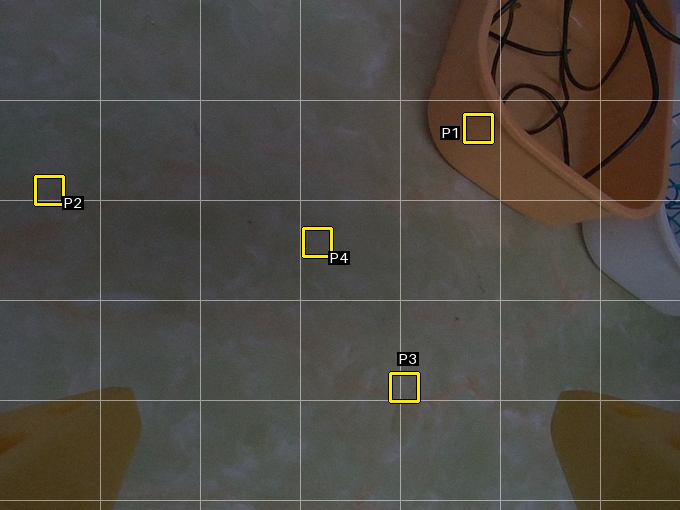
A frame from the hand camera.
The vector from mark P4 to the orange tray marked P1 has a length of 110 millimeters.
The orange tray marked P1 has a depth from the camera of 231 millimeters.
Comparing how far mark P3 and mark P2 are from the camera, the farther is mark P3.
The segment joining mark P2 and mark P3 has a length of 194 millimeters.
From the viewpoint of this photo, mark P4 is 223 millimeters away.
